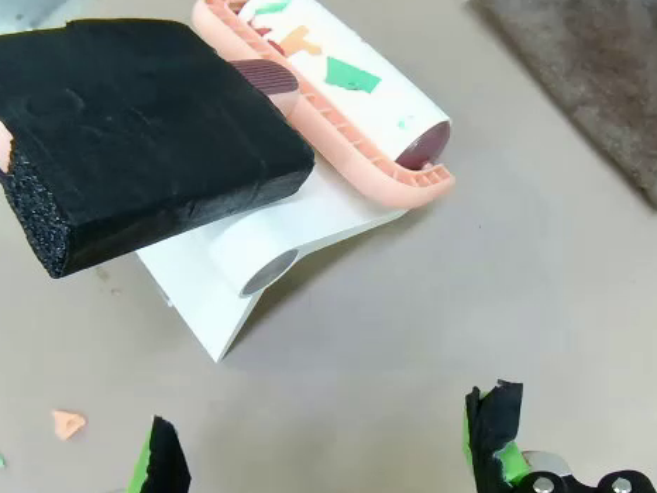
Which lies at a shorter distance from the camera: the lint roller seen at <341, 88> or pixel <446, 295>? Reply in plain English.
The lint roller seen at <341, 88>, by the look of it.

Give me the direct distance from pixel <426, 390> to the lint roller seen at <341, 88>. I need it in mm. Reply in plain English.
approx 140 millimetres

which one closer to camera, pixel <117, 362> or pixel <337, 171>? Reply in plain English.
Pixel <337, 171>, I think.

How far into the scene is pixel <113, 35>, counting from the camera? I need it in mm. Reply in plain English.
Roughly 140 millimetres.

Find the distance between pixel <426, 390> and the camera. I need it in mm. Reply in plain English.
Estimated at 228 millimetres.

